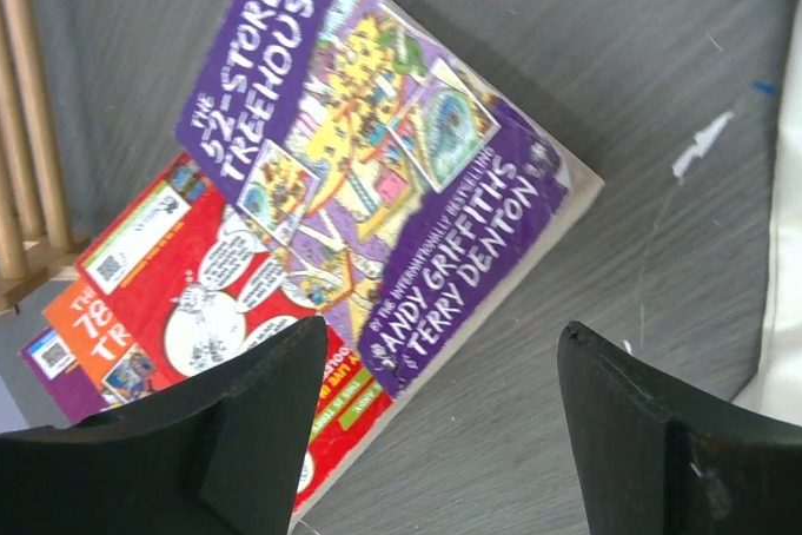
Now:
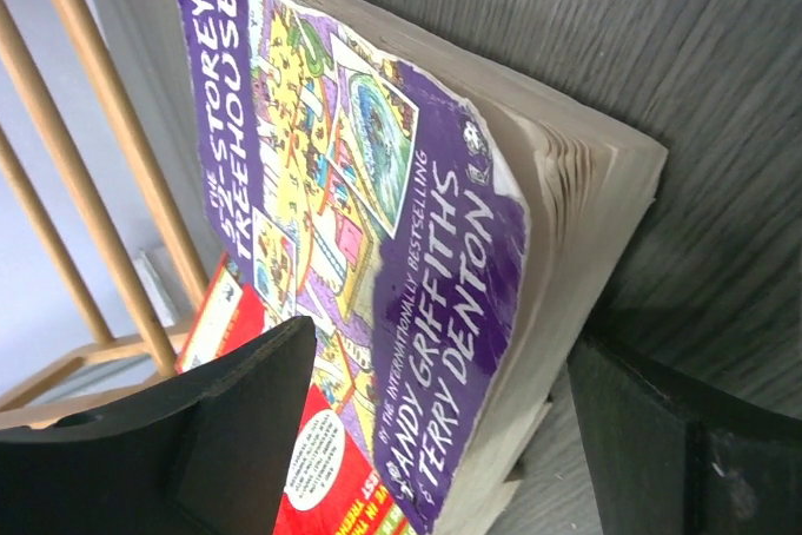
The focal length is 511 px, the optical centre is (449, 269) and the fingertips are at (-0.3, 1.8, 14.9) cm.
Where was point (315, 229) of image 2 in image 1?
[351, 172]
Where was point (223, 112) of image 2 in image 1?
[257, 55]
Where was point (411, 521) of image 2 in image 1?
[383, 383]
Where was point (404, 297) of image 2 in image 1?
[433, 230]
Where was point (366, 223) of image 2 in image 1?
[414, 178]
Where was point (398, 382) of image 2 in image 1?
[406, 286]
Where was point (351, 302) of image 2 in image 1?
[375, 229]
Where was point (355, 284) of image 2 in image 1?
[385, 217]
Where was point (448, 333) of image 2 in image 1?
[469, 255]
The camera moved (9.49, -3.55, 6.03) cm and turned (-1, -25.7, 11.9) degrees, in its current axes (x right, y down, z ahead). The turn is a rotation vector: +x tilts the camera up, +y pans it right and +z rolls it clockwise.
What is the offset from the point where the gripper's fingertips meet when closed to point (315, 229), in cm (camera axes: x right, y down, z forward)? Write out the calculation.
Match in image 1: (351, 172)
Lens distortion: small
Corrected for the turn = (351, 172) rotated by (1, 25.7, -11.9) degrees = (563, 160)
Shift in x = 563 - 315 = 248 px
Pixels from centre = 563 - 449 = 114 px
Depth = (focal length * move right - pixels from centre * move ahead) / shift = (511 * 9.49 - 114 * 6.03) / 248 = (4849.39 - 687.42) / 248 = 4161.97 / 248 = 16.8 cm
Right of the camera = (x - centre x) * depth / focal length = (315 - 449) * 16.8 / 511 = -4.4 cm
Down from the camera = (y - centre y) * depth / focal length = (229 - 269) * 16.8 / 511 = -1.3 cm
From the fingertips = (right, down, depth) - fingertips = (-4.4, -1.3, 16.8) - (-0.3, 1.8, 14.9) = (-4.1, -3.1, 1.9) cm
Would the fingertips close on that exact spot? no
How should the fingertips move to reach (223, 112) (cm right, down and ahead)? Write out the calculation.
Match in image 1: (257, 55)
Lens distortion: small
Corrected for the turn = (257, 55) rotated by (1, 25.7, -11.9) degrees = (455, 80)
Shift in x = 455 - 223 = 232 px
Pixels from centre = 455 - 449 = 6 px
Depth = (focal length * move right - pixels from centre * move ahead) / shift = (511 * 9.49 - 6 * 6.03) / 232 = (4849.39 - 36.18) / 232 = 4813.21 / 232 = 20.7 cm
Right of the camera ≈ -9.3 cm
Down from the camera ≈ -6.4 cm
From the fingertips = (right, down, depth) - fingertips = (-9.3, -6.4, 20.7) - (-0.3, 1.8, 14.9) = (-9.0, -8.2, 5.8) cm
Would the fingertips close on that exact spot? no
